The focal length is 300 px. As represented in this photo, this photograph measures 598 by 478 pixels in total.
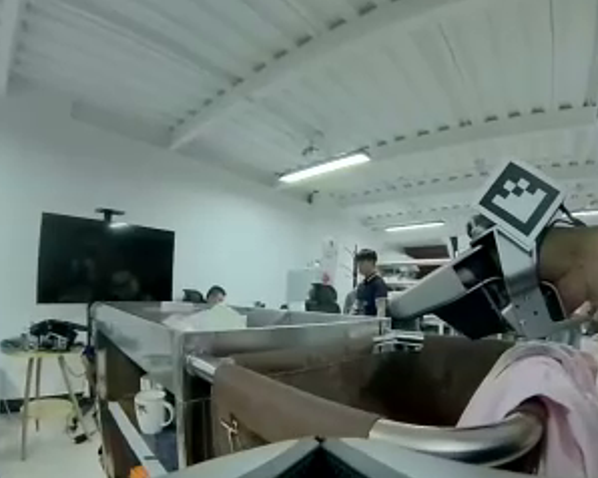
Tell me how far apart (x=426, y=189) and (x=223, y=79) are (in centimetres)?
338.3

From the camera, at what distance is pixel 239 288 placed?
3.925 meters

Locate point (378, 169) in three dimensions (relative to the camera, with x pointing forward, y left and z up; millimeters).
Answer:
(4244, -1122, 1010)

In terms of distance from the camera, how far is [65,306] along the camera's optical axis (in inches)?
91.88

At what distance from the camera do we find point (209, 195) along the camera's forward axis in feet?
12.187

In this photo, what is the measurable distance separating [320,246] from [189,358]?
495.7 centimetres

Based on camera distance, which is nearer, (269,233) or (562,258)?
(562,258)

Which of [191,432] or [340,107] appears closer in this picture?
[191,432]

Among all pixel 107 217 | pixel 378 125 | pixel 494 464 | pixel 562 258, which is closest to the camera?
pixel 494 464

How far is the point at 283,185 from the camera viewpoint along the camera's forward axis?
15.479 ft

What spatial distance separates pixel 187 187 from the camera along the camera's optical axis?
3.497 m

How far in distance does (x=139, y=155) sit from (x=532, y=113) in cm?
403.6

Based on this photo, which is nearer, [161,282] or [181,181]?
[161,282]

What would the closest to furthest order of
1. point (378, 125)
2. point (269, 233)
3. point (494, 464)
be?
point (494, 464), point (378, 125), point (269, 233)

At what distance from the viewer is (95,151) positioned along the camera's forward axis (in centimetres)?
272.7

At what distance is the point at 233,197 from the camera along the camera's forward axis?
3.978m

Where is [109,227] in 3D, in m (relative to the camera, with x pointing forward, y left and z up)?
(2.415, 1.634, 0.128)

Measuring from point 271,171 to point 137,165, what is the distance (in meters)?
1.946

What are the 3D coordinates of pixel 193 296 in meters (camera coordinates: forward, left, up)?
(3.195, 1.162, -0.610)

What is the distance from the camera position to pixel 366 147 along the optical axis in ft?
11.875

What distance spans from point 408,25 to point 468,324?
2002 mm

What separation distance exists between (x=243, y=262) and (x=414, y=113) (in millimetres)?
2723

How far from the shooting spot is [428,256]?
5459 millimetres
